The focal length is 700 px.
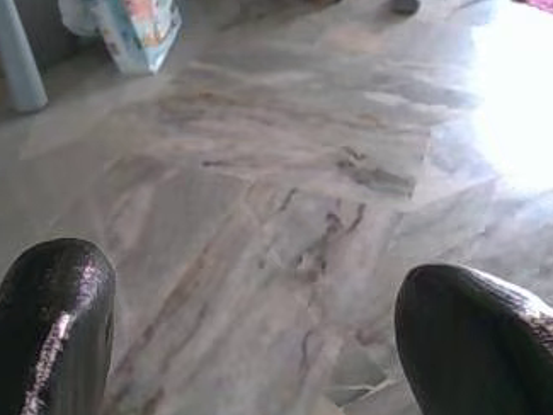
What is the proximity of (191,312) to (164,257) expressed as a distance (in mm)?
138

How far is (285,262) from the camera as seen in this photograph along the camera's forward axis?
116.0 centimetres

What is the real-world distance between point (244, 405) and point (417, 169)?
62.4 centimetres

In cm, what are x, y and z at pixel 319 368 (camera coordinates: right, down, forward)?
(6.0, 23.1, 99.3)

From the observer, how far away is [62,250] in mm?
91

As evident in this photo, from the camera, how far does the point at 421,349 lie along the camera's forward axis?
3.85 inches

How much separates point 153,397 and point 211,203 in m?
0.430

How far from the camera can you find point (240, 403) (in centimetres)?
94.6

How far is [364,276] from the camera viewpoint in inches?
44.69

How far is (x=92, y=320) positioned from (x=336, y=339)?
0.976 m

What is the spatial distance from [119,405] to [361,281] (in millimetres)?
431

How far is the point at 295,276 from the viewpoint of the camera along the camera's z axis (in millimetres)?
1135

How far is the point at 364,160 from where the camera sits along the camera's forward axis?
4.523 ft

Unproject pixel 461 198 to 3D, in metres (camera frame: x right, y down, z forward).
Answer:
(0.334, -0.016, 1.290)

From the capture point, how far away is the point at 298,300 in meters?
1.095

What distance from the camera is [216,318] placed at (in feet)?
3.498

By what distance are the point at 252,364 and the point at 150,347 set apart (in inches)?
6.20

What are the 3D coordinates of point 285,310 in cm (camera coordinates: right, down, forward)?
(1.2, 16.1, 107.9)
